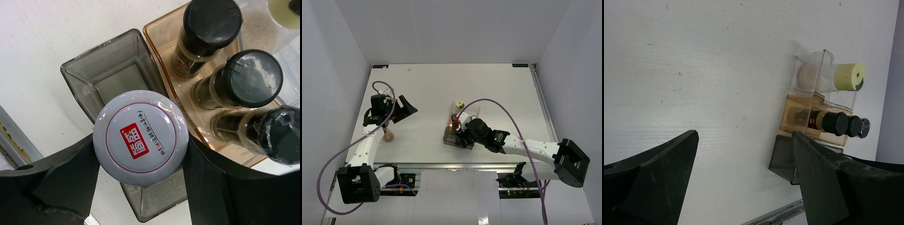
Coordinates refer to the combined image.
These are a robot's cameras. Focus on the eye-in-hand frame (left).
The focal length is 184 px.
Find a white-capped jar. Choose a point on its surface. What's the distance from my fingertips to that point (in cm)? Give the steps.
Where the fingertips would meet: at (142, 135), depth ≈ 14.9 cm
White-capped jar: at (141, 131), depth ≈ 11.5 cm
Ahead = object depth − fingertip depth = 11.5 − 14.9 = -3.4 cm
Right of the fingertips ≈ 0.1 cm
Down from the fingertips ≈ -0.6 cm
Distance = √(ahead² + right² + down²) = √((-3.4)² + 0.1² + (-0.6)²) = 3.5 cm
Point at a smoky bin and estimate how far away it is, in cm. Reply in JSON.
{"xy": [114, 70], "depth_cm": 22.6}
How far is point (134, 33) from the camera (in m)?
0.166
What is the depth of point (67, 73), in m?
0.164
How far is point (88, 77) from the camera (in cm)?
21.6
